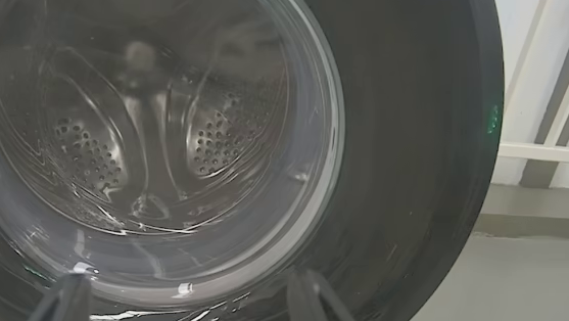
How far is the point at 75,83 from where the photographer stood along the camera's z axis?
438 mm

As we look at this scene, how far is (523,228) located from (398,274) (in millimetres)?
1387

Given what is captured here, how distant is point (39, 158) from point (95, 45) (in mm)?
117

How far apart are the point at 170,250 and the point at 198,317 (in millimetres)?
75

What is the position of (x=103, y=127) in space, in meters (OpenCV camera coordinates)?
(-0.168, -0.031, 0.458)

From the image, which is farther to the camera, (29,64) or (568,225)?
(568,225)

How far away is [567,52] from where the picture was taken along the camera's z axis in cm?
176.3

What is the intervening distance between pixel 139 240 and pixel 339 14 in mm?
276

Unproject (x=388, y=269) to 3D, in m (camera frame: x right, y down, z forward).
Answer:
(0.090, 0.096, 0.441)

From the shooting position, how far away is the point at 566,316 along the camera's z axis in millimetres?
1235

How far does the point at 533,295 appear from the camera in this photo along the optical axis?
130.8 cm

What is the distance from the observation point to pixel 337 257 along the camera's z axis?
1.513 ft

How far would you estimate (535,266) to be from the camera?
1477mm

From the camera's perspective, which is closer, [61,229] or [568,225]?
[61,229]

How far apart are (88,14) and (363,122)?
24.5 cm

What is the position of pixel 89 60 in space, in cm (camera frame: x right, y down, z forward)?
(-17.1, -8.8, 43.5)

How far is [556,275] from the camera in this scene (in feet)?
4.706

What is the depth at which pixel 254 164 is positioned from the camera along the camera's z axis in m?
0.489

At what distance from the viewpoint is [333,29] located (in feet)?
1.377

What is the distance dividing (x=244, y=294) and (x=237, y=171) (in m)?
0.121

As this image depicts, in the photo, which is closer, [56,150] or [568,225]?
[56,150]
